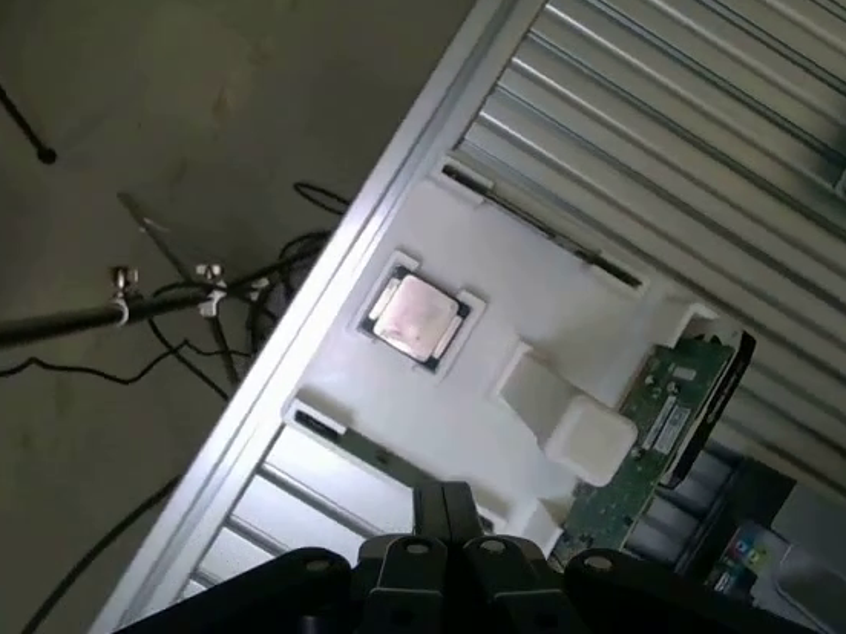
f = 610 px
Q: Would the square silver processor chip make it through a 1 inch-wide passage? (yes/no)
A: No.
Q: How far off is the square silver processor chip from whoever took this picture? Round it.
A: 14 inches.
